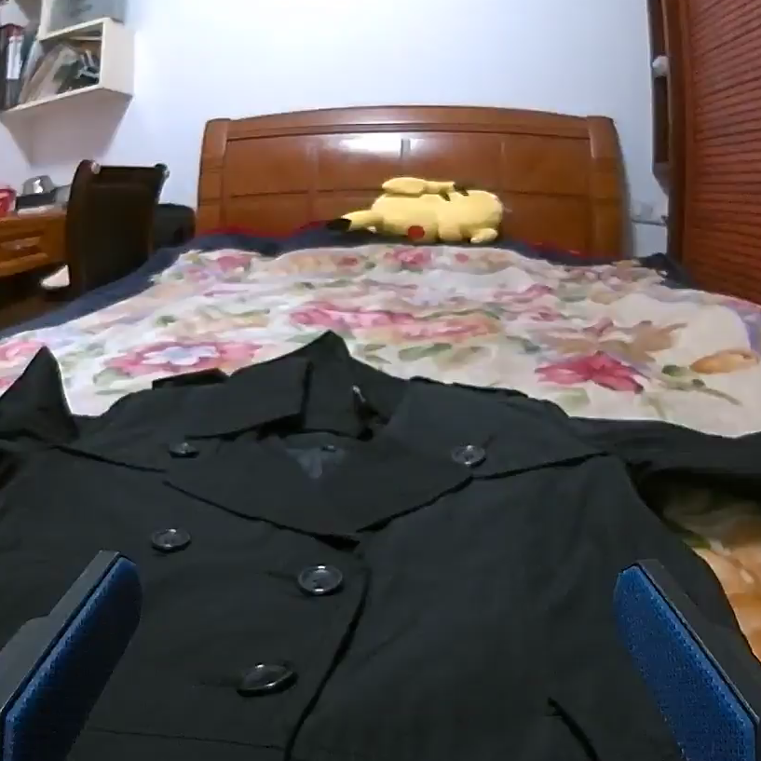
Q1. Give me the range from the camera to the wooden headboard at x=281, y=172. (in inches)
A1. 72.5 in

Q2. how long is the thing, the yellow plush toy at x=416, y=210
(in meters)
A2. 0.379 m

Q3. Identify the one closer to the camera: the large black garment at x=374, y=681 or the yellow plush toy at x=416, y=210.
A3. The large black garment

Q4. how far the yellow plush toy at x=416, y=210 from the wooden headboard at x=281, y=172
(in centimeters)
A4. 54.1 cm

